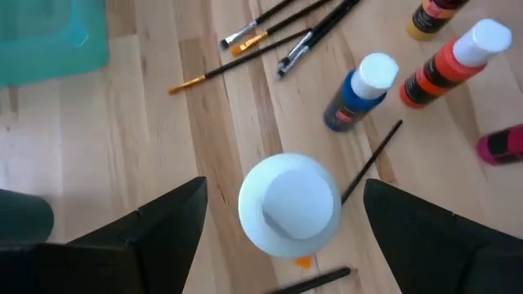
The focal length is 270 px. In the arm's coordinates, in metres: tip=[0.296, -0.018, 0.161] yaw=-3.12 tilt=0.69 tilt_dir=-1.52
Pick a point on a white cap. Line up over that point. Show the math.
White cap: pixel (291, 203)
Spot straight below the gripper: (287, 196)
Error right in the picture ~ 0.001 m
Error up in the picture ~ -0.003 m
Picture right, in the arm's axes = (cos(yaw), sin(yaw)) = (cos(-3.12), sin(-3.12)) = (-1.000, -0.022)
Picture up, in the arm's axes = (-sin(yaw), cos(yaw)) = (0.022, -1.000)
Move = error right * picture right + error up * picture up = 0.001 * (-1.000, -0.022) + (-0.003) * (0.022, -1.000) = (-0.001, 0.003) m
New position = tip + move = (0.296, -0.018) + (-0.001, 0.003) = (0.295, -0.015) m
Distance to move = sqrt((-0.001)**2 + 0.003**2) = 0.003 m
Lined up already (within 0.02 m)? 0.003 < 0.02, so yes
